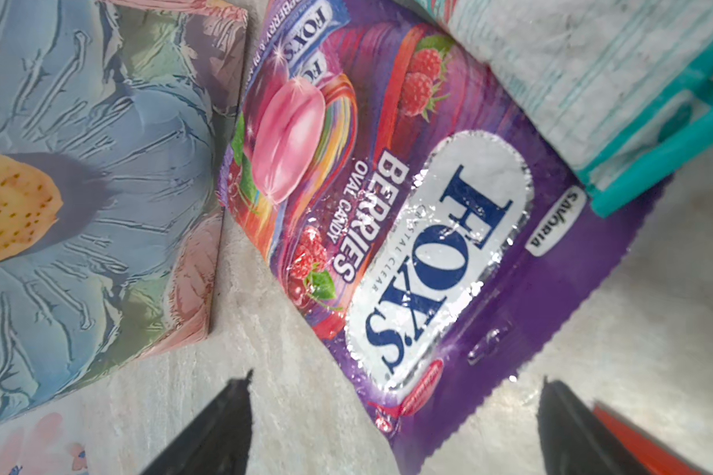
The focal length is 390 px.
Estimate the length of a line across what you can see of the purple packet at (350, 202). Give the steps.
Physical size ~ 14.3 cm
Edge pixels: (240, 121), (543, 344)
Size in the image = sqrt((543 - 240)**2 + (344 - 121)**2) = 376 px
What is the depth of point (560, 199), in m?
0.111
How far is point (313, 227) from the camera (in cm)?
15.5
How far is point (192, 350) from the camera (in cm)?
28.9
